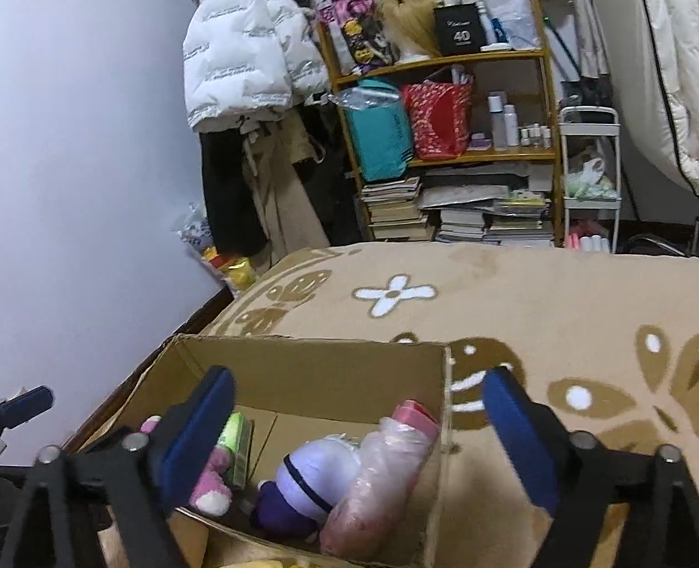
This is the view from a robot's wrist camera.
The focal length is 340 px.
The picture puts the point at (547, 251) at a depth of 45.5 cm.
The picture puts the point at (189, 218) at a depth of 114.3 cm.
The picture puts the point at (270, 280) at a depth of 61.7 cm.
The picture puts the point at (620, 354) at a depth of 26.4 cm.
